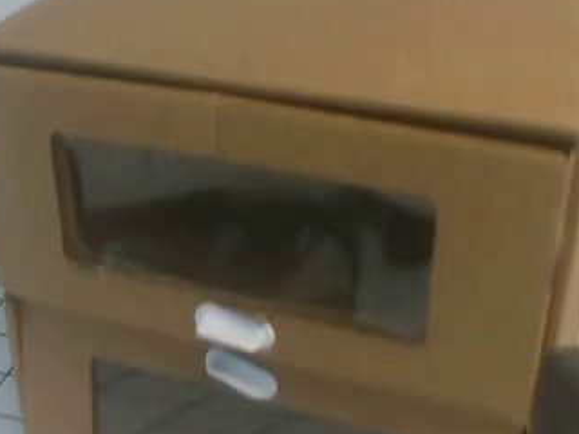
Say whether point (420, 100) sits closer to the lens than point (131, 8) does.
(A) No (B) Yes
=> B
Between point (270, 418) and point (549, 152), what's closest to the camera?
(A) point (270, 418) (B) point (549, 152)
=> B
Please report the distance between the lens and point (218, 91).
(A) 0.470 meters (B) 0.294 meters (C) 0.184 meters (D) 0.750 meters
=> A
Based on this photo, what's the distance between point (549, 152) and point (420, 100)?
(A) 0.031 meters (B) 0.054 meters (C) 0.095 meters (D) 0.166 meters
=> B
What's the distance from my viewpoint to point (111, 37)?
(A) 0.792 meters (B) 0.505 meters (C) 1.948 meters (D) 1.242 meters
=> B
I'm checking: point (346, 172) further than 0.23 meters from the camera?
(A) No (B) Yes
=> B
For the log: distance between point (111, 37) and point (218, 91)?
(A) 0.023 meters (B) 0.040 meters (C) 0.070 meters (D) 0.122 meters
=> C
